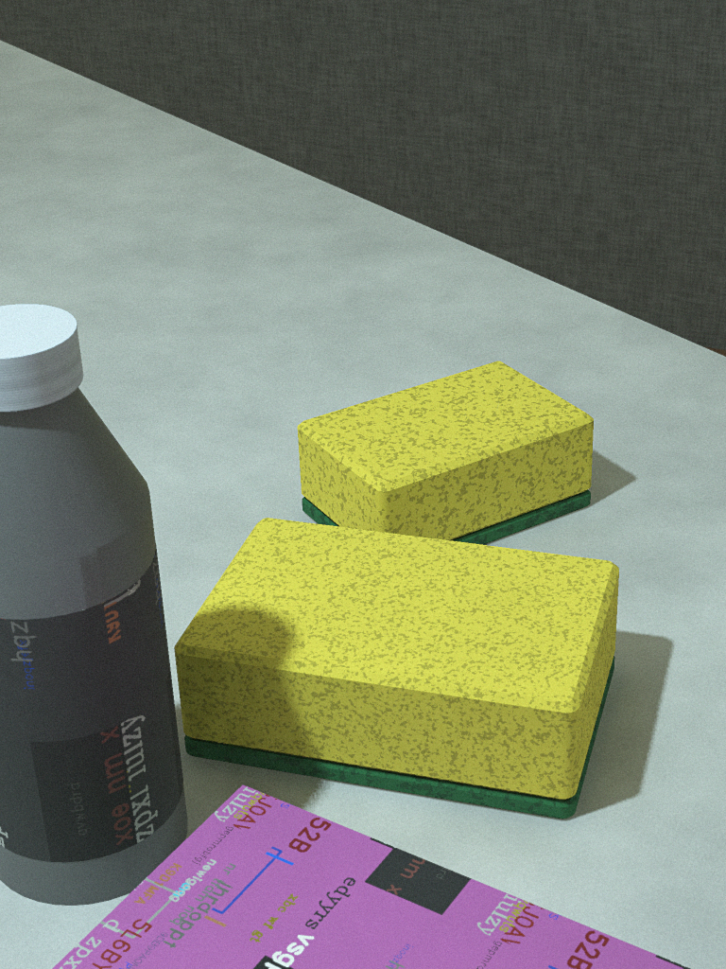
[INFO] depth reading for the surface at [480, 12]: 108.8 inches
[INFO] measured distance the sponge at [404, 664] to the surface at [292, 727]: 1.5 inches
[INFO] real distance the surface at [375, 230] to the surface at [61, 936]: 19.4 inches
[INFO] the surface at [474, 872] or the surface at [375, 230] nearer camera: The surface at [474, 872]
[INFO] the sponge at [404, 664] depth (from camera): 17.3 inches
[INFO] the surface at [292, 727] distance to camera: 17.8 inches
[INFO] which farther the surface at [329, 515] vs the surface at [36, 112]: The surface at [36, 112]
[INFO] distance from camera to the surface at [61, 936]: 16.2 inches
